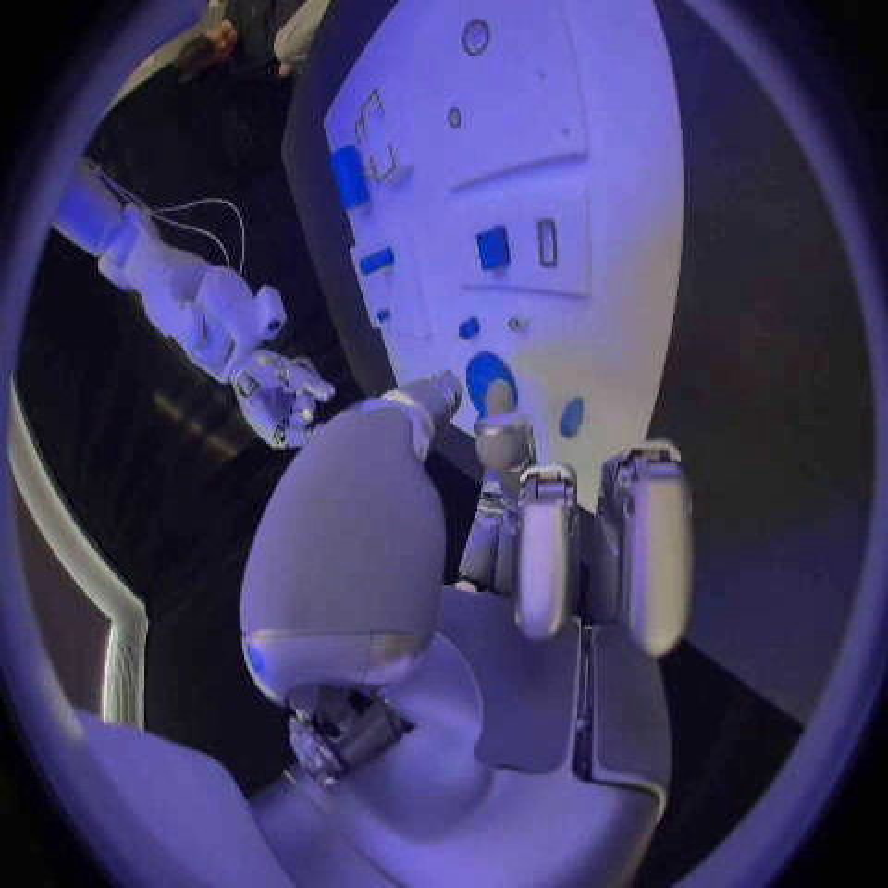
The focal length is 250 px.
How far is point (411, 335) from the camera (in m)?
0.32
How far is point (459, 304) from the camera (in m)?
0.23
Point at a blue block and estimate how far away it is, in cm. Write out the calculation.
Location: (494, 241)
Opposite edges: (490, 231), (496, 267)
Size in the image = √((496 - 490)² + (267 - 231)²) = 36 px
Actual size ≈ 2.1 cm
Distance = focal length · actual size / size in the image = 250 · 2.1 / 36 = 14.6 cm
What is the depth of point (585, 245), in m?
0.12
